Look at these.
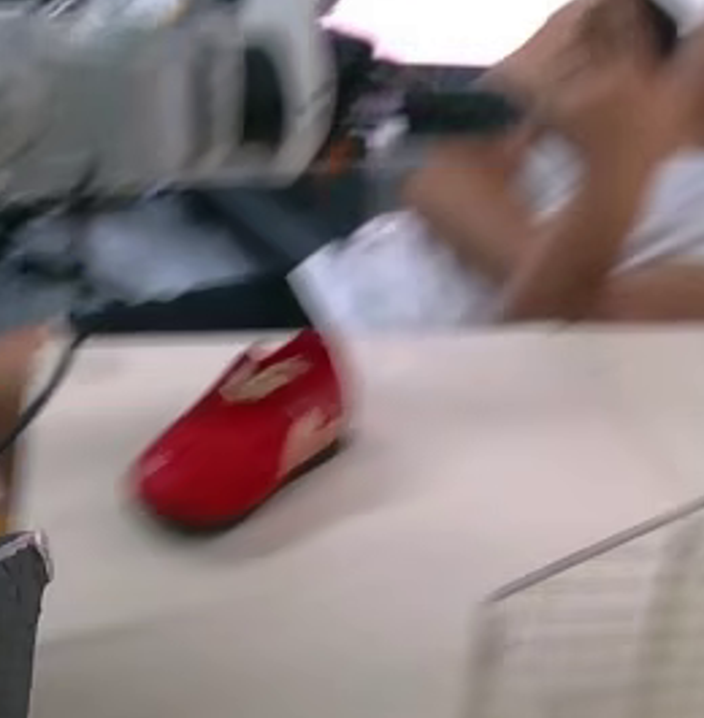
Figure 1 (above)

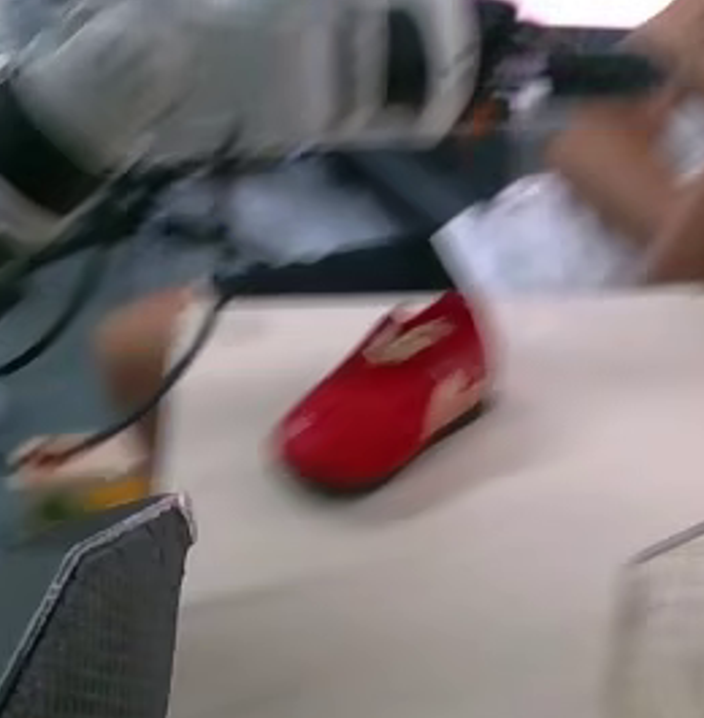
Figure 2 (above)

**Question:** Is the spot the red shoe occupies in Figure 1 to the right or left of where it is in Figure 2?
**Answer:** left

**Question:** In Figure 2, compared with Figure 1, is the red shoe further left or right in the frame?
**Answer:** right

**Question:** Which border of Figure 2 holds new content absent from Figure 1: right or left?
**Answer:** left

